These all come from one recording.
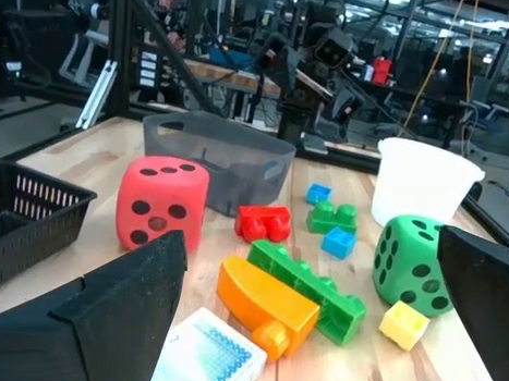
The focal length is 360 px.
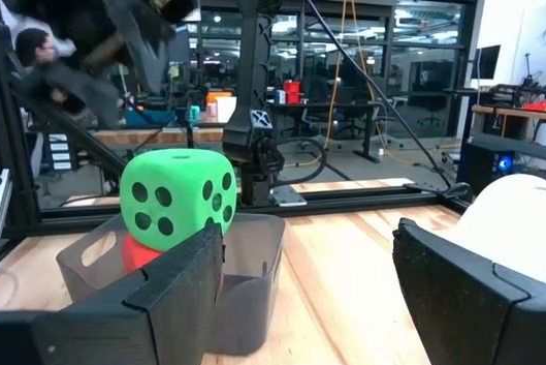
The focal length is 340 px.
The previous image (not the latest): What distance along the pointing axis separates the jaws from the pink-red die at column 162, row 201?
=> 21 centimetres
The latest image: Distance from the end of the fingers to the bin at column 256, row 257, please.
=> 29 centimetres
